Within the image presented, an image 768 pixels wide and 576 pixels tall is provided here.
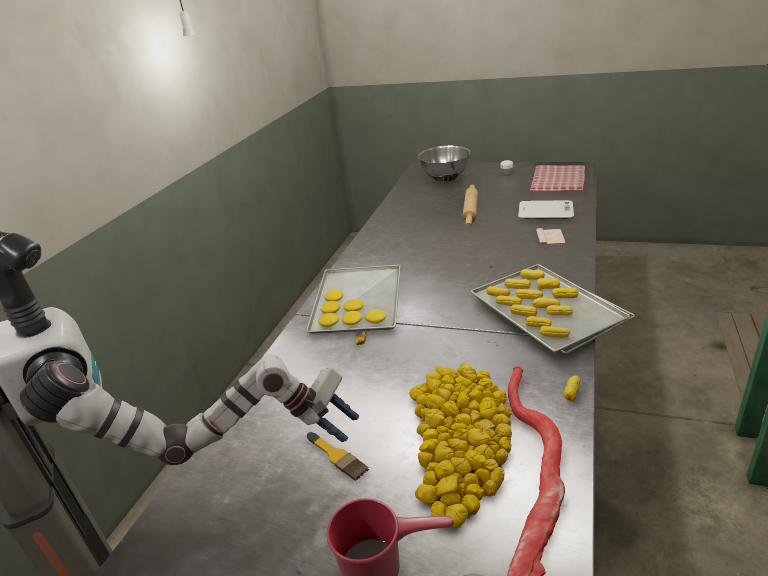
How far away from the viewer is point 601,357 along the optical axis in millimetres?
2830

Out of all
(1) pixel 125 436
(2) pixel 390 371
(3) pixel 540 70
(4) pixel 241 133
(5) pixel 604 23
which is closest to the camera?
(1) pixel 125 436

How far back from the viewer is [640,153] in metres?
3.50

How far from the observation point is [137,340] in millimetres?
2318

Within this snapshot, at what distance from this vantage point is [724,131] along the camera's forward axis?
329.5 centimetres

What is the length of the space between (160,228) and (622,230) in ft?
9.52

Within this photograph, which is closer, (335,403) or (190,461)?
(335,403)

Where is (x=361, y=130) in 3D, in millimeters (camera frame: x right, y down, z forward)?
(-158, -1109, 3979)

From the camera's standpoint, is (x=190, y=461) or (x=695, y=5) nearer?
(x=190, y=461)

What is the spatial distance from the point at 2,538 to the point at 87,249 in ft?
3.23

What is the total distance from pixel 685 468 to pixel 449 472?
57.73 inches

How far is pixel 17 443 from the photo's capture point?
4.008ft

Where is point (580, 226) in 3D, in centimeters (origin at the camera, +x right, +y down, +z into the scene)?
(77.9, -24.4, 224.1)

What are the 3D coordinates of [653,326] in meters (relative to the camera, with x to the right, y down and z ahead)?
(1.429, 0.204, 2.997)

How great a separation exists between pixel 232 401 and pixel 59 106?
133.6 centimetres

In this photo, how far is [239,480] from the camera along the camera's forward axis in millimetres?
1324

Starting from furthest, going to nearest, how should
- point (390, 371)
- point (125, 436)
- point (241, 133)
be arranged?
point (241, 133)
point (390, 371)
point (125, 436)

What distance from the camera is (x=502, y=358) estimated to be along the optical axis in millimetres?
1597

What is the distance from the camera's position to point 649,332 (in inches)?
116.43

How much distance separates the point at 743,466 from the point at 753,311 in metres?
1.15

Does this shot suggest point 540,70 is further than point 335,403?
Yes

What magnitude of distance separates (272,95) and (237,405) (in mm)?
2402

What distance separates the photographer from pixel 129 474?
232.4 cm
